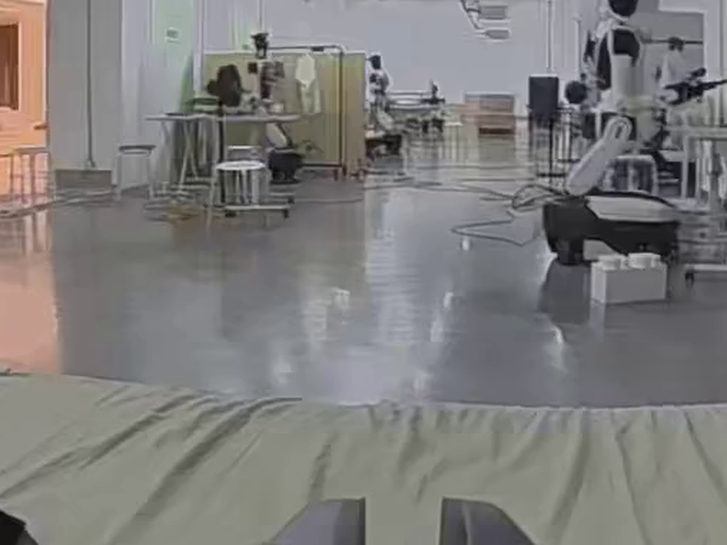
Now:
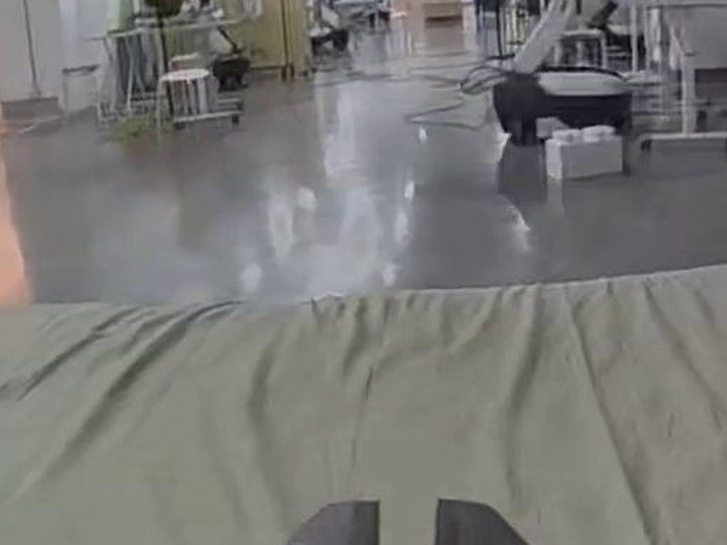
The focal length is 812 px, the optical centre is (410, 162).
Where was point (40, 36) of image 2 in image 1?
[100, 110]
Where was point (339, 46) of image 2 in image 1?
[392, 150]
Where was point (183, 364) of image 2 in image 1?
[244, 452]
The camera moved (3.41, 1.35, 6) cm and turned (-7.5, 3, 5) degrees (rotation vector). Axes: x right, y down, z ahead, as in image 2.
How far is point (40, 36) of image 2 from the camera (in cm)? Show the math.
Same point in image 1: (100, 110)
Lens distortion: too large to triangulate
Estimated depth ≈ 641.4 cm
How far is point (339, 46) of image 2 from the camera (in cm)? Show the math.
Same point in image 1: (392, 150)
Lens distortion: small
With the camera's turn undone = (392, 150) rotated by (7.5, -3, -5) degrees = (343, 46)
Parallax in x = 343 − 339 = 4 px, too small to triangulate
Estimated depth ≈ 678.4 cm
